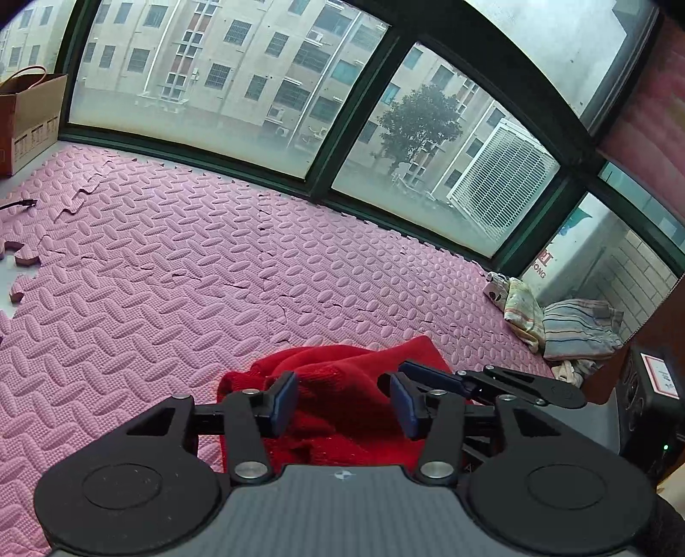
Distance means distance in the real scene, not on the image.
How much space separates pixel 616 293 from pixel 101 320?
1.562 metres

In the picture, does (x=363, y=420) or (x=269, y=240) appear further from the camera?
(x=269, y=240)

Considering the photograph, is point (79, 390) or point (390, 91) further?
point (390, 91)

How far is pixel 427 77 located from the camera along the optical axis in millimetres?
510

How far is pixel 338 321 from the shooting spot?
1.251 ft

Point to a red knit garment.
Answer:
(343,386)

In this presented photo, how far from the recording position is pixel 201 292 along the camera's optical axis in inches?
12.24

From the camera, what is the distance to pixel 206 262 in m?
0.344

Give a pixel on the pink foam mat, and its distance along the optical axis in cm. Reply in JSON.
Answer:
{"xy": [193, 266], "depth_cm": 32.9}

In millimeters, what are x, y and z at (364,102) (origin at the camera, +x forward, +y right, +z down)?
(502, 35, -367)

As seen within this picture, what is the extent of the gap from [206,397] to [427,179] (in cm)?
66.1

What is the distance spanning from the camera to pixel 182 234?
0.356 m

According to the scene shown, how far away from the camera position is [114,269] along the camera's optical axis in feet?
0.879

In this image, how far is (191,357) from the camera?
0.822 feet

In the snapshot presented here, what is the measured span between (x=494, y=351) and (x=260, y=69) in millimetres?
666

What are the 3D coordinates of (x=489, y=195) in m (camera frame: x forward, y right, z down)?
(0.750, 0.385, -0.284)

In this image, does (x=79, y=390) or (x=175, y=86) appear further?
(x=175, y=86)

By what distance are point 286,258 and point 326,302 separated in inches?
3.47

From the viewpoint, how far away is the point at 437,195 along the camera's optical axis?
0.726 metres
